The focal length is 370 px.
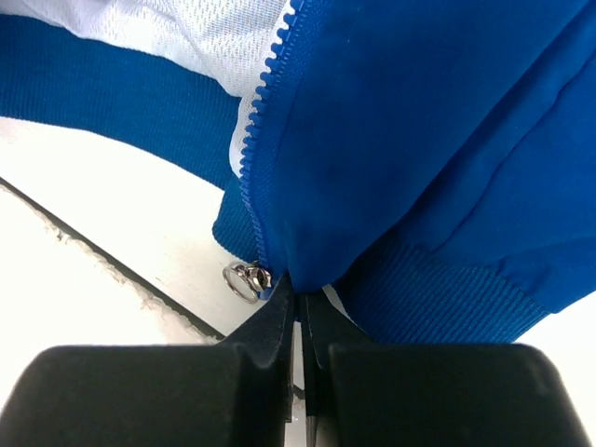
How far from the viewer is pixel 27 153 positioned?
7.82 inches

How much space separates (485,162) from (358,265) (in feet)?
0.176

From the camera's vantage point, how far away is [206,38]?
122 millimetres

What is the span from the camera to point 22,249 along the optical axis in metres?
0.219

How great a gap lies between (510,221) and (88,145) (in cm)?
18.7

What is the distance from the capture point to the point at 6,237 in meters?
0.222

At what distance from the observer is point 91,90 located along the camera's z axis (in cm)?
16.8

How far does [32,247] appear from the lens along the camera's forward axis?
0.215 meters

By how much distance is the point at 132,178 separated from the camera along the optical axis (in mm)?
175

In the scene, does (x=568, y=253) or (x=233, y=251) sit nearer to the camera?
(x=568, y=253)

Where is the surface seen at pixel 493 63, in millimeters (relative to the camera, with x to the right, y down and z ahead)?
(51, -43, 96)

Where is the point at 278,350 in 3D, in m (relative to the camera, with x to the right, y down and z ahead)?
(-0.005, 0.025, 0.073)

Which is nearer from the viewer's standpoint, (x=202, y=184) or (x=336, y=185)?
(x=336, y=185)

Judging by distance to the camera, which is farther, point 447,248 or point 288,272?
point 288,272

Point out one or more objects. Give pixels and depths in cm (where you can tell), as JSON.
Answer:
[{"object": "small metal ring", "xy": [244, 277]}, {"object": "ribbed hem", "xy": [438, 289], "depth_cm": 12.1}]

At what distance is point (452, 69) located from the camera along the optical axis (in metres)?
0.099

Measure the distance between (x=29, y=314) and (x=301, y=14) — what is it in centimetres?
24.6
